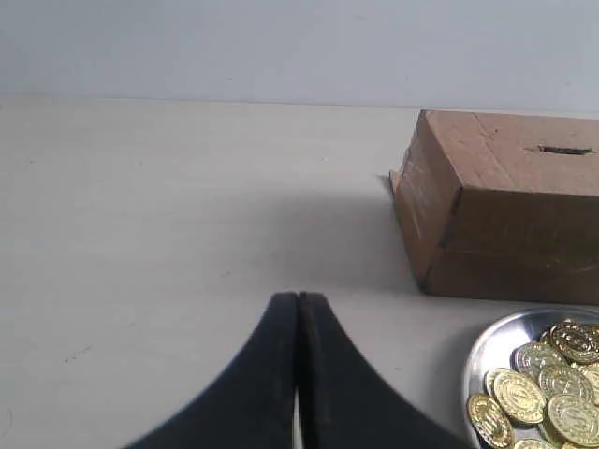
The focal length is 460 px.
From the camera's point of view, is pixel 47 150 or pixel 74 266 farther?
pixel 47 150

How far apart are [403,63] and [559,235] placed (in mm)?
383

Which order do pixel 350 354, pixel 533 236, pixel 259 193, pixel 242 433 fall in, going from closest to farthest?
pixel 242 433 < pixel 350 354 < pixel 533 236 < pixel 259 193

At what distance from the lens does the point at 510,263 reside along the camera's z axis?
0.35m

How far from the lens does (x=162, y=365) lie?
11.94 inches

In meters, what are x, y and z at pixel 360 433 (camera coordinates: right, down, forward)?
(0.008, 0.031, 0.062)

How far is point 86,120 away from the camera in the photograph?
1.915 feet

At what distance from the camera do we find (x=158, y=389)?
289 millimetres

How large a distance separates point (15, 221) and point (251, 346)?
407 millimetres

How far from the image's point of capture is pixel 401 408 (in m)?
0.07

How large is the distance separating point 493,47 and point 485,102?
0.08 meters

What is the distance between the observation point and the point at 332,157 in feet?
1.78

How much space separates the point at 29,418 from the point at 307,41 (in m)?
0.51

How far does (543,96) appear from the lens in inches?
27.27

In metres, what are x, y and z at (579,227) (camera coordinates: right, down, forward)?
(0.198, 0.017, 0.327)

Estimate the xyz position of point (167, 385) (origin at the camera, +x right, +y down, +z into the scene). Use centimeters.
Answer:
(-8.2, 11.5, 29.2)

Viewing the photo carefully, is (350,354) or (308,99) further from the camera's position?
(308,99)

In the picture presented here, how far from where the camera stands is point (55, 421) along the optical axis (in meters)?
0.27

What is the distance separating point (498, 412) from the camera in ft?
0.92

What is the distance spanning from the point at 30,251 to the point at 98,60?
32.5 centimetres

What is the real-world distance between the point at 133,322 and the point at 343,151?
32.3 cm

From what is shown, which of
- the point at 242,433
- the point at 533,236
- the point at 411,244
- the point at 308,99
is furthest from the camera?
the point at 308,99

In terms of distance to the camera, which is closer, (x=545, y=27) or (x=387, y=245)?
(x=387, y=245)
